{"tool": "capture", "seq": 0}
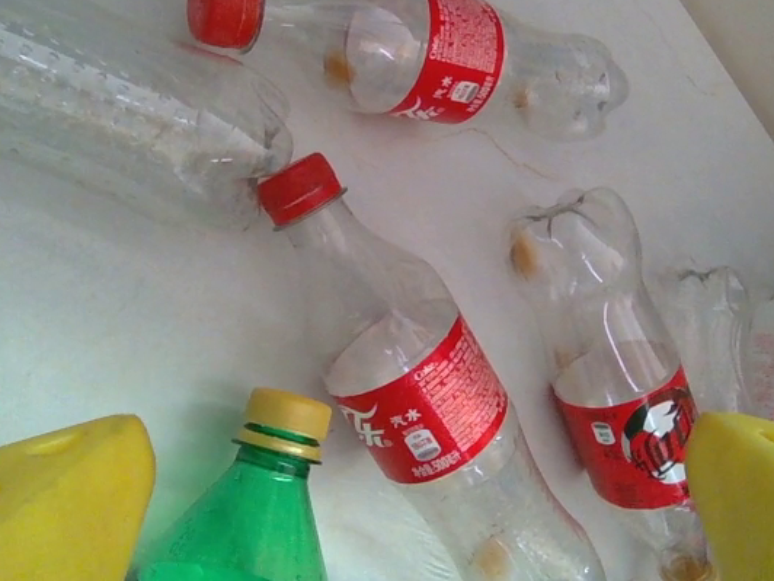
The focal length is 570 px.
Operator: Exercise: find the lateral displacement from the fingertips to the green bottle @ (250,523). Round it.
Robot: 5 cm to the left
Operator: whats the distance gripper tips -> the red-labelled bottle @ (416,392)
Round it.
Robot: approximately 12 cm
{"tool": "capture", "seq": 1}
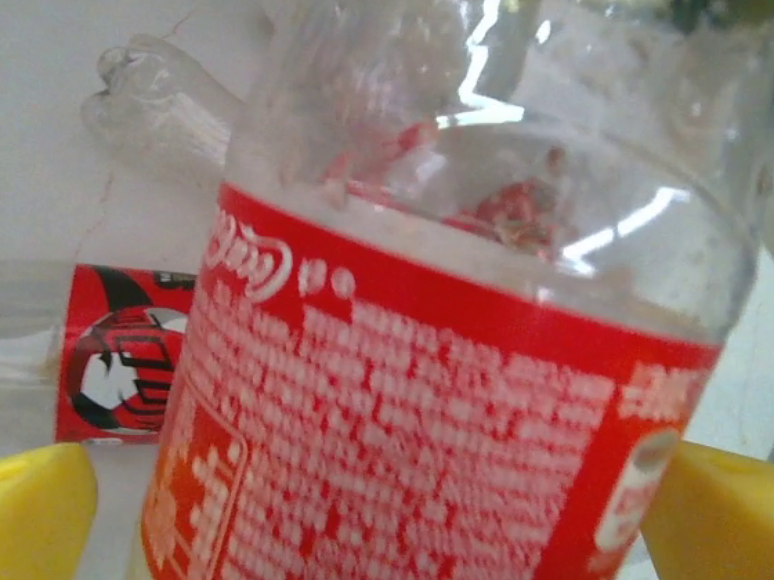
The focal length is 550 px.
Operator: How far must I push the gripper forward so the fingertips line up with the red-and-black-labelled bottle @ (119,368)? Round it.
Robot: approximately 8 cm
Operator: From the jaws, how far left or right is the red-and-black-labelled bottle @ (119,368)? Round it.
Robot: 8 cm to the left
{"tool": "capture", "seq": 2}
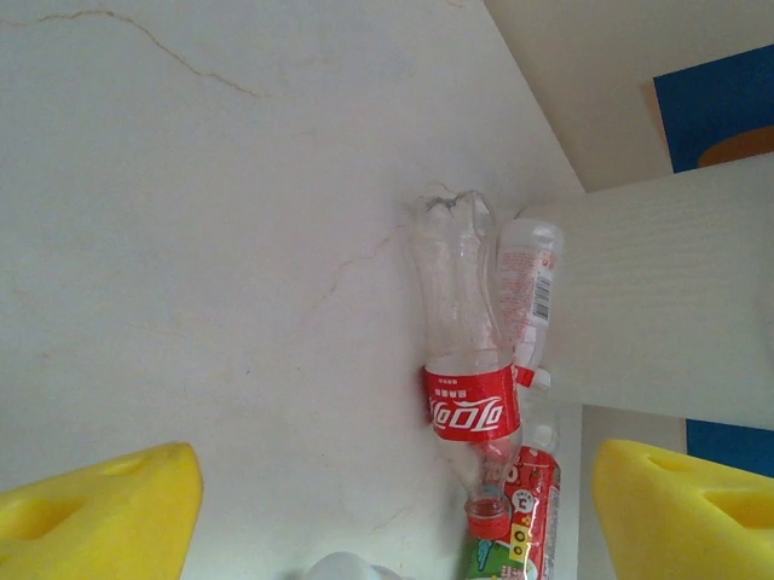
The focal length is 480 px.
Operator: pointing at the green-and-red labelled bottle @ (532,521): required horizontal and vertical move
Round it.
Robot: 11 cm to the right, then 24 cm down
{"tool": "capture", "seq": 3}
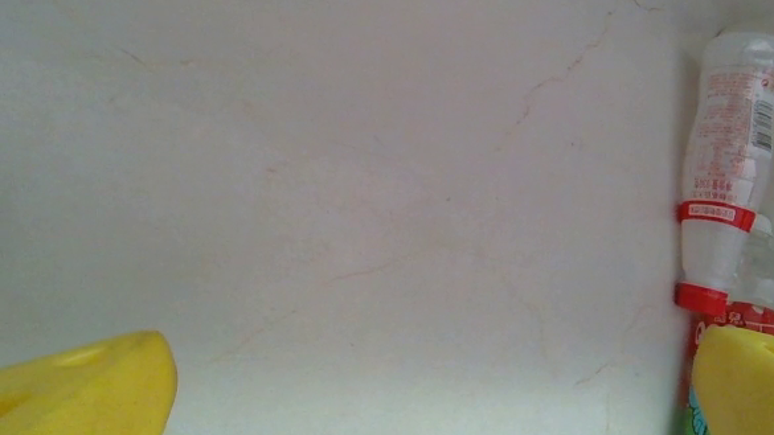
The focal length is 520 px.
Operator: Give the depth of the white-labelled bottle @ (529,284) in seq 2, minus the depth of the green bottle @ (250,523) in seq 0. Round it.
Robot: 22 cm
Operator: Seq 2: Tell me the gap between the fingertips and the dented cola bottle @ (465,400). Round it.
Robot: approximately 22 cm
